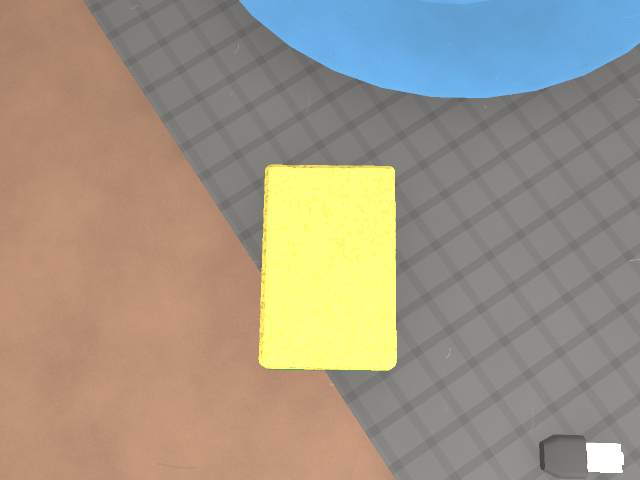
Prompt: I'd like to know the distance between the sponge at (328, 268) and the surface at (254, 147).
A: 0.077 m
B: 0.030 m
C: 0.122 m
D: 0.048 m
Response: A

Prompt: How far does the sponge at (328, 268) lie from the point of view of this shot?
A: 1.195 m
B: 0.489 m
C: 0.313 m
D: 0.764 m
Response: C

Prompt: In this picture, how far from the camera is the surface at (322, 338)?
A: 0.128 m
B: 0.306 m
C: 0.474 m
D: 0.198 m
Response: B

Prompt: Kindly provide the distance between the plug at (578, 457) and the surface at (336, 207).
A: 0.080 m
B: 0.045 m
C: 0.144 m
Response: C

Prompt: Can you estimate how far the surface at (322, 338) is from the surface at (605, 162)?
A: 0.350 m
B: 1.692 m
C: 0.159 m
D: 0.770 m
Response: C

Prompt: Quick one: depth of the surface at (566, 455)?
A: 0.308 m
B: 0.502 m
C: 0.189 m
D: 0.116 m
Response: A

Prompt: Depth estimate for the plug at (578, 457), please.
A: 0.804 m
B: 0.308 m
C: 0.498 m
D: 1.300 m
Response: B

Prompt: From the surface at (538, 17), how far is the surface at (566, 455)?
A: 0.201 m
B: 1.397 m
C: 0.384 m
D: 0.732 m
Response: A

